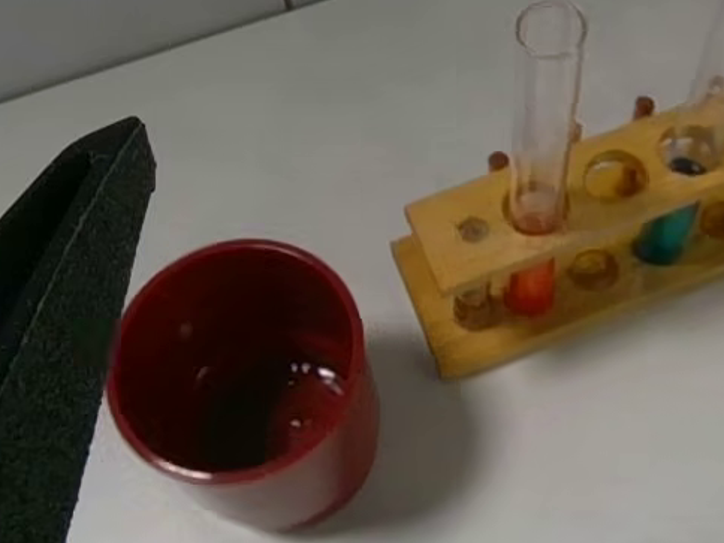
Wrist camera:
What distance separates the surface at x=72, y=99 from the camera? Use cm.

48.4 cm

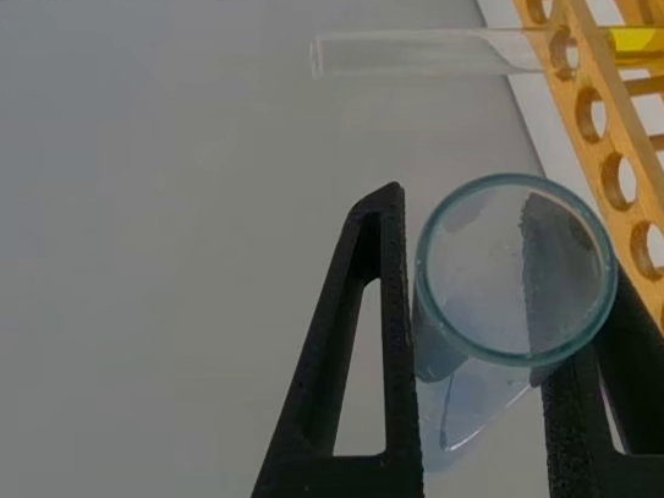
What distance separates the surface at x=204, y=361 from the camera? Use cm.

45.2 cm

